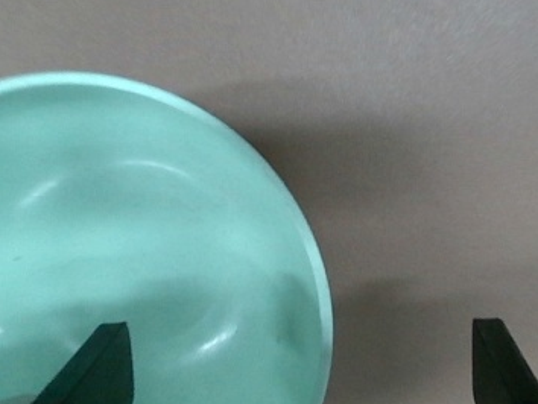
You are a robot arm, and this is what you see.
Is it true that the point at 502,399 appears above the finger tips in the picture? no
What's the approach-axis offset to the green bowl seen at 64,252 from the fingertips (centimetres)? 3.8 centimeters
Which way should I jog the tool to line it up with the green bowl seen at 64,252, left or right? left
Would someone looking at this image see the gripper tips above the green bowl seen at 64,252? no
